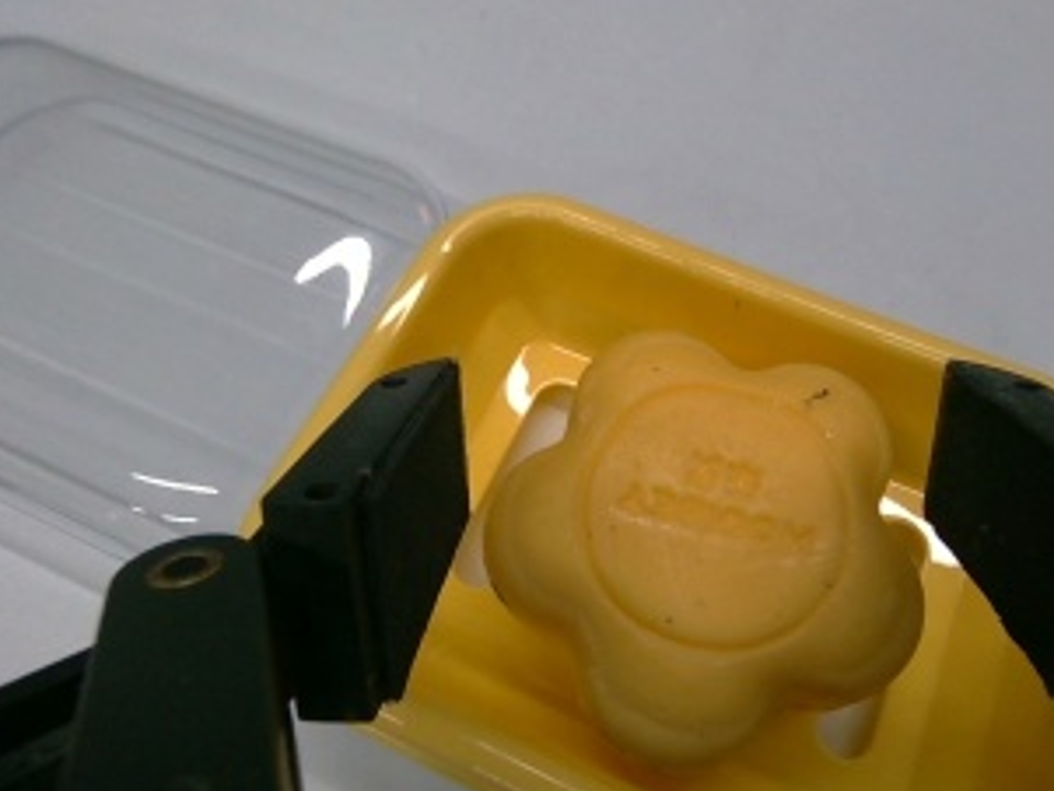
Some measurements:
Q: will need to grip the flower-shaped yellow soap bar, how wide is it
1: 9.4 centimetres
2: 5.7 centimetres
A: 2
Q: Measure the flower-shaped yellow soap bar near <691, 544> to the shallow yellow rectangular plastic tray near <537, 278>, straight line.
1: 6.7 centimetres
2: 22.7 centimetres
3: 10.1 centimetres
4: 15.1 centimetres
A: 1
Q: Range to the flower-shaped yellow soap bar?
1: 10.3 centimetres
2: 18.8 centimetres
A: 1
